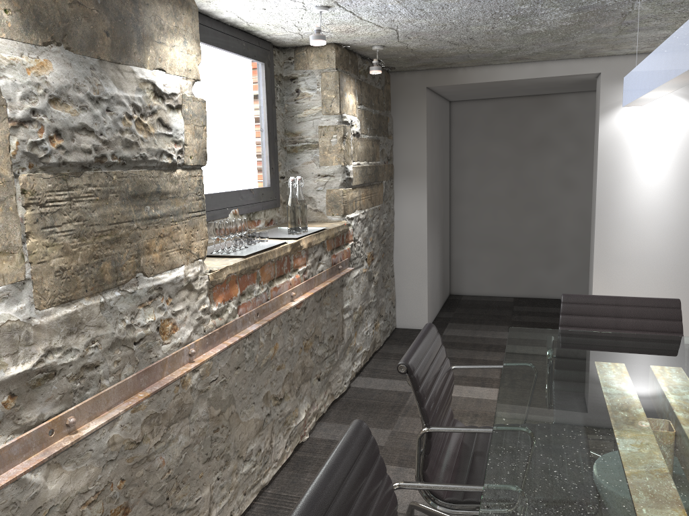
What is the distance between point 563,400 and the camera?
5.96 feet

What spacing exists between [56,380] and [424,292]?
383cm

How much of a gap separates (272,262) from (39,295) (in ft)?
4.27

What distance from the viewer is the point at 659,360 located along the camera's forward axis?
214 cm

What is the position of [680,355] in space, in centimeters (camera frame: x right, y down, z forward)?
(123, 36, 219)

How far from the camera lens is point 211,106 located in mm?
2939

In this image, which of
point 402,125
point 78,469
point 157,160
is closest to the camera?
point 78,469

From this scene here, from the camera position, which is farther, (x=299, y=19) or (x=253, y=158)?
(x=253, y=158)

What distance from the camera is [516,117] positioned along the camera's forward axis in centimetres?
589

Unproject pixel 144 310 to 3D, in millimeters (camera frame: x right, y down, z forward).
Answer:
(-614, 160, 1831)

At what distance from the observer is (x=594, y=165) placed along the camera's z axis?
4730 millimetres

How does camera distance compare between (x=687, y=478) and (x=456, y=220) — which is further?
(x=456, y=220)

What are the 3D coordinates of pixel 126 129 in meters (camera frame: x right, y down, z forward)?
(-0.63, -0.37, 1.71)

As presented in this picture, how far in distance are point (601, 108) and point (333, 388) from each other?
2.86 meters

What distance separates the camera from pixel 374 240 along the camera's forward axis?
4403mm

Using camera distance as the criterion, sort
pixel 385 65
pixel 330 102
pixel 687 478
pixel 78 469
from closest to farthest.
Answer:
pixel 687 478 < pixel 78 469 < pixel 330 102 < pixel 385 65

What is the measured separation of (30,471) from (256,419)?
121cm

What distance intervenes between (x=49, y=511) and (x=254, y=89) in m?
2.47

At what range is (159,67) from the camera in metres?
1.89

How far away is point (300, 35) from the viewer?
132 inches

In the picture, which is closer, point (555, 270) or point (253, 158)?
point (253, 158)

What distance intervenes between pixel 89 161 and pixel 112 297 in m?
0.38

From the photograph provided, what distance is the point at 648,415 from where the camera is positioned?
5.57 feet
